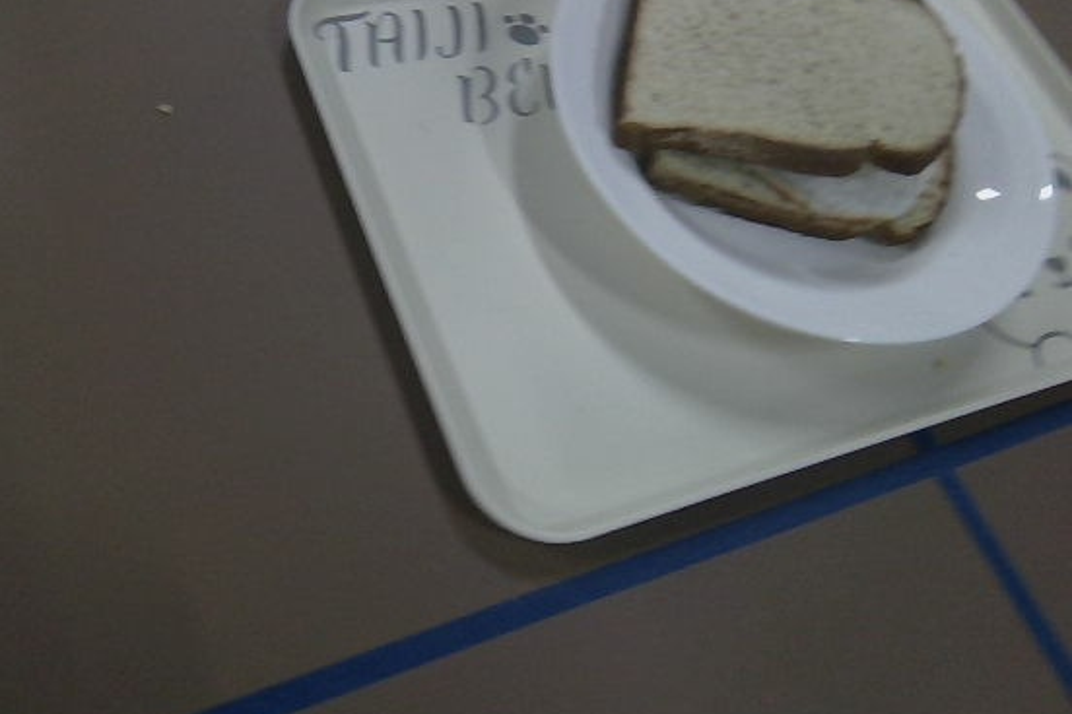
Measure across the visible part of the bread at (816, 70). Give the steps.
Physical span ≈ 14.3 cm
Edge pixels: (627, 39), (962, 95)
Span in the image = sqrt((962 - 627)^2 + (95 - 39)^2) = 340 px
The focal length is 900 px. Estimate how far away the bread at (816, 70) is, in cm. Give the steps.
Distance = focal length * physical span / span in the image = 900 * 14.3 / 340 = 37.9 cm
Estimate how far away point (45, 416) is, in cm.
30.9
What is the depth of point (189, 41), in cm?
38.2
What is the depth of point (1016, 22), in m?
0.47
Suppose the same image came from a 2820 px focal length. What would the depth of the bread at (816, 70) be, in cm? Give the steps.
Distance = focal length * physical span / span in the image = 2820 * 14.3 / 340 = 118.6 cm
